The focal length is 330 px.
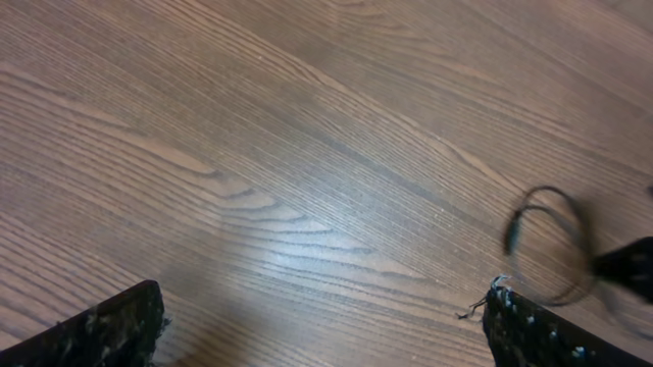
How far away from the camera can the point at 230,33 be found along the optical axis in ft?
1.23

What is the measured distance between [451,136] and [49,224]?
1.417ft

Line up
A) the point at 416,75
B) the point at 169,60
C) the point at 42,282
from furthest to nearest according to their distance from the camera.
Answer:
the point at 416,75 > the point at 169,60 > the point at 42,282

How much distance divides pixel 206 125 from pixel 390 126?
0.679 feet

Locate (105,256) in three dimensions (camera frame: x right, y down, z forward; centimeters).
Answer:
(-20.3, 6.6, 30.0)

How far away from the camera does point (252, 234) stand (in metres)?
0.33

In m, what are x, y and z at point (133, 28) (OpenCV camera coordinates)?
(-0.208, -0.167, 0.351)

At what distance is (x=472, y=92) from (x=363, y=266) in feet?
0.89

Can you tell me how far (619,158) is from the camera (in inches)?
18.43

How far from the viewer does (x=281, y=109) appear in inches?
14.50

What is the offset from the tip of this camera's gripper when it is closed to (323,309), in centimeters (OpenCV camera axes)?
(-0.3, 9.2, 23.8)

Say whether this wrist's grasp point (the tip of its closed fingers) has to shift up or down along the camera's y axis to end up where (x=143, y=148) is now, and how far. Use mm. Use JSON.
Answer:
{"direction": "up", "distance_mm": 69}

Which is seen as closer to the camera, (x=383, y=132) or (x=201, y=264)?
(x=201, y=264)

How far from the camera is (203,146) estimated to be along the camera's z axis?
1.119ft

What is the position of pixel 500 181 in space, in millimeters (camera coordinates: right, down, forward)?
(216, -3, 413)

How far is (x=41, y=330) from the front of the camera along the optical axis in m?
0.28

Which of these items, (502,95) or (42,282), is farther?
(502,95)

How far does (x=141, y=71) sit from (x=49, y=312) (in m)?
0.24

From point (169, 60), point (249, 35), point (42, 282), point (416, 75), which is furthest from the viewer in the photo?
point (416, 75)

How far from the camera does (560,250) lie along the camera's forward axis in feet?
1.35

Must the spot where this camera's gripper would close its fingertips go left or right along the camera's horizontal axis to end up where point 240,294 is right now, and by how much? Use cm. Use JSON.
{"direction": "left", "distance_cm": 8.3}

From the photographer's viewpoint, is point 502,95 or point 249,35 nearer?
point 249,35

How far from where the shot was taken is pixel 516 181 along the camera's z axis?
419 millimetres

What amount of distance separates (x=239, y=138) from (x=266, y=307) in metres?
0.17

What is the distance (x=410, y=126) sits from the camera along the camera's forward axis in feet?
1.32

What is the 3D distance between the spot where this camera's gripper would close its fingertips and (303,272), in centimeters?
24.9

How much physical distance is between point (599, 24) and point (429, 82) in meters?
0.34
